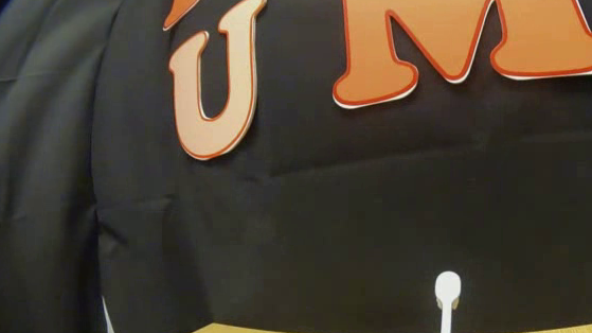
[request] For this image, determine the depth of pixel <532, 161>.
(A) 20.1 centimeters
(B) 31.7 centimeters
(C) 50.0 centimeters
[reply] B
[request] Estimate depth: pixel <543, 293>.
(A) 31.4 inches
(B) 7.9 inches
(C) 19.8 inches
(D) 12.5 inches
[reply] D
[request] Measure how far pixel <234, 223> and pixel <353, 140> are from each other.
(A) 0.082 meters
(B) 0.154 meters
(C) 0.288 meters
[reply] C
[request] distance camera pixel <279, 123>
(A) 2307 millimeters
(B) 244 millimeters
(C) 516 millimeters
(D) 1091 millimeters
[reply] C
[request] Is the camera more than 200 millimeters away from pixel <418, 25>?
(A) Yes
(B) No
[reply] A
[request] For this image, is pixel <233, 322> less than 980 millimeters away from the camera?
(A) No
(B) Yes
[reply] B
